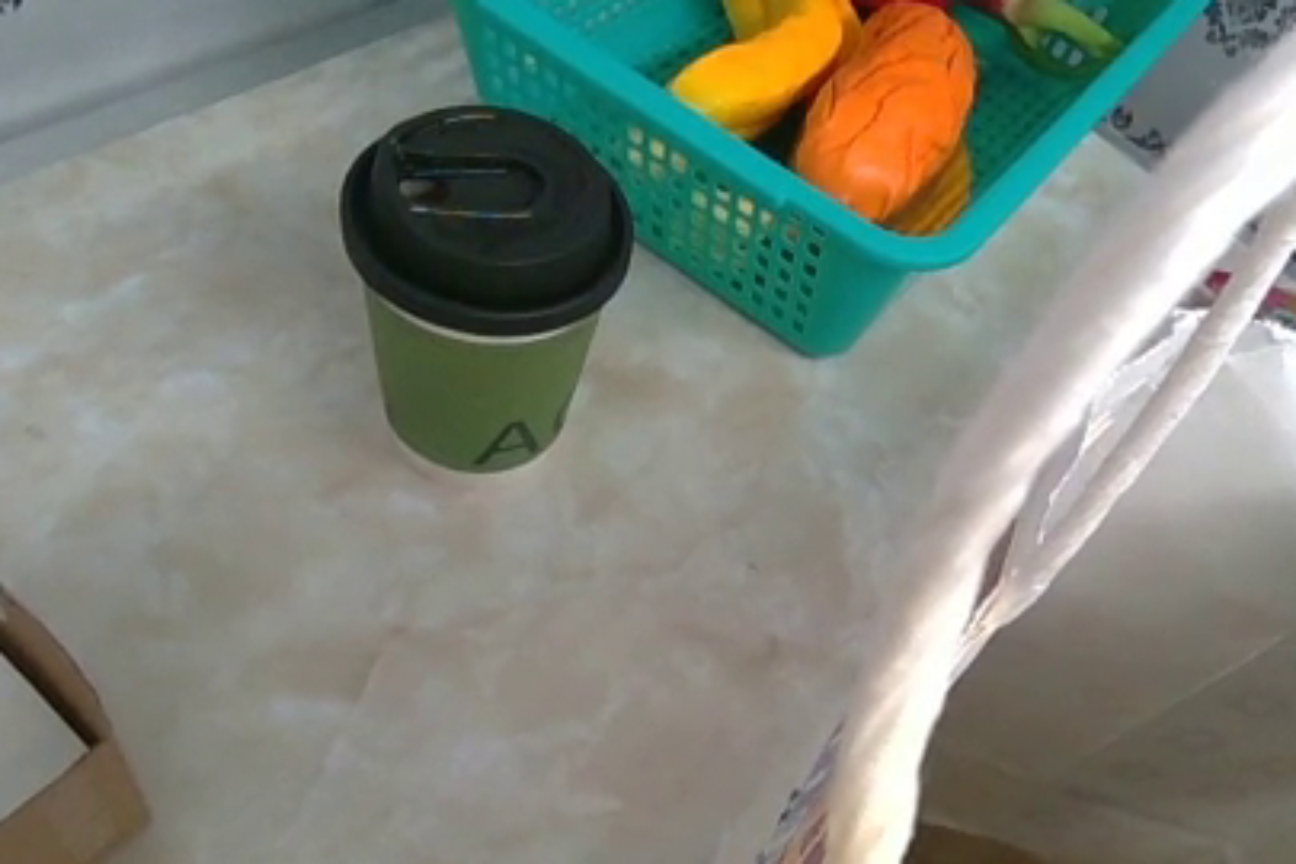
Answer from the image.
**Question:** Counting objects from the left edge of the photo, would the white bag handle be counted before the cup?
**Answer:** No

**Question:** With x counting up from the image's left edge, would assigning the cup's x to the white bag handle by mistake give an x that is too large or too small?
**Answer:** Too small

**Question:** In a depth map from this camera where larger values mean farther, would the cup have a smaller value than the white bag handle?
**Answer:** No

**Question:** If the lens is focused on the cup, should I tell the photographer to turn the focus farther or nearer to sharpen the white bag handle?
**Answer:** Nearer

